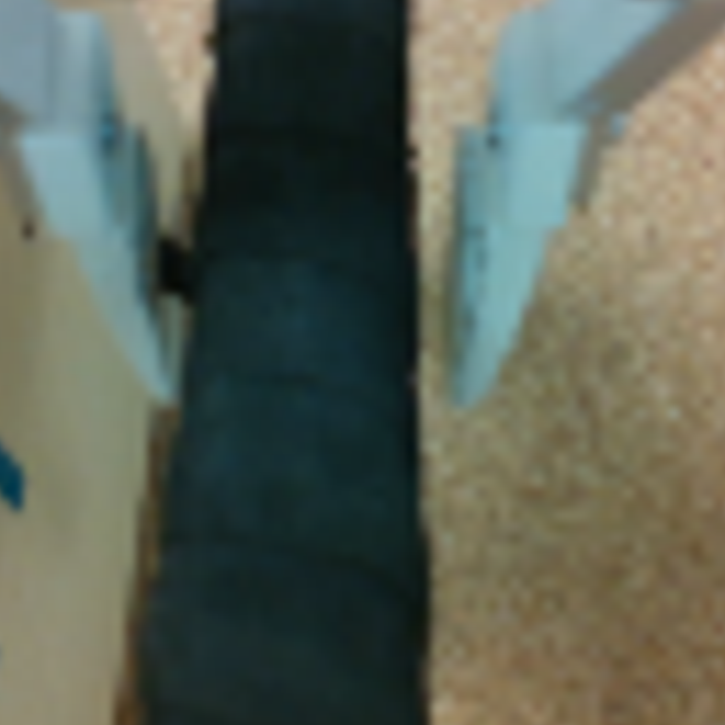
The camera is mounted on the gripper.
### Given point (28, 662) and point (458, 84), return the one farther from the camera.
Probably point (458, 84).

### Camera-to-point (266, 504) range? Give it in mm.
About 114 millimeters.

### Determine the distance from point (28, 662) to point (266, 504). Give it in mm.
I'd say 105 millimeters.

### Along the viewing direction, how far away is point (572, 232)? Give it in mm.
The camera is 321 millimeters from point (572, 232).

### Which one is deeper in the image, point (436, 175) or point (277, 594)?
Point (436, 175) is further.

